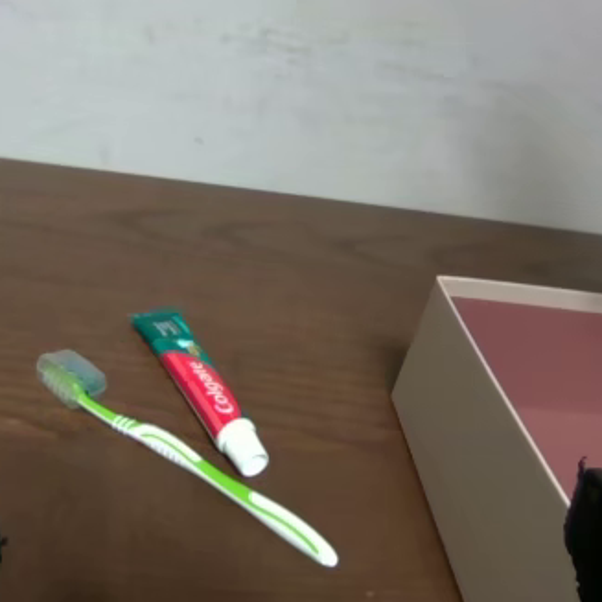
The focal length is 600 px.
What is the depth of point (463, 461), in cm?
27.4
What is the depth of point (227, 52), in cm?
53.8
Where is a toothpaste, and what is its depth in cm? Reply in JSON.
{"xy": [162, 326], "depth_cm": 37.6}
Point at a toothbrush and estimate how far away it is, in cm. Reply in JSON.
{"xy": [72, 376], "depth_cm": 32.5}
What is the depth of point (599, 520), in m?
0.087
